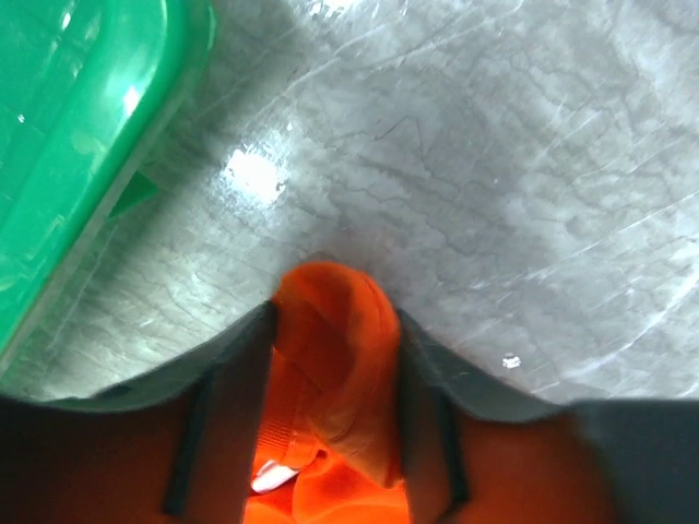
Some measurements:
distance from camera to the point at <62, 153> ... 2.7 in
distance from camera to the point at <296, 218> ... 5.4 in
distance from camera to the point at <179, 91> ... 2.8 in
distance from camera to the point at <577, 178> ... 5.0 in
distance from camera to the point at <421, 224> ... 5.4 in
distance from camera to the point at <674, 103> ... 4.5 in
